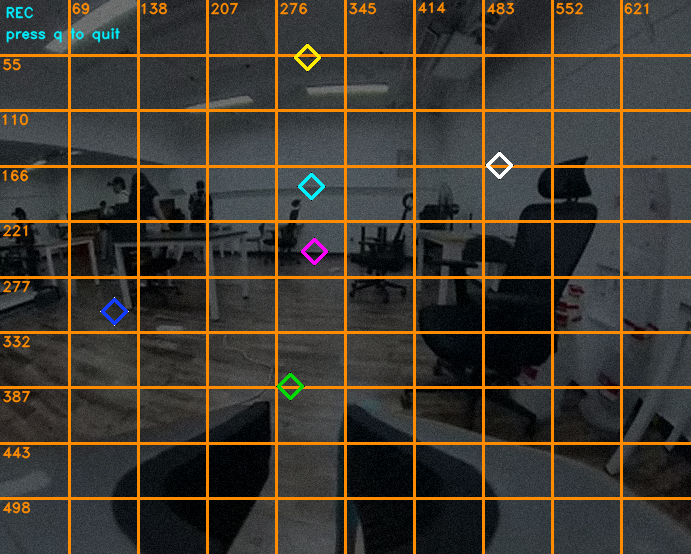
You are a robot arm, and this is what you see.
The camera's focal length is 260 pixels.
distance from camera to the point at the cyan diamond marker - 5.09 metres
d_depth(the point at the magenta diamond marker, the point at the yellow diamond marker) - 2.17 metres
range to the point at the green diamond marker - 1.33 metres
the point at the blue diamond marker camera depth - 2.06 metres
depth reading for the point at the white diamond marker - 2.76 metres
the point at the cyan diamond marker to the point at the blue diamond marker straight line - 4.14 metres
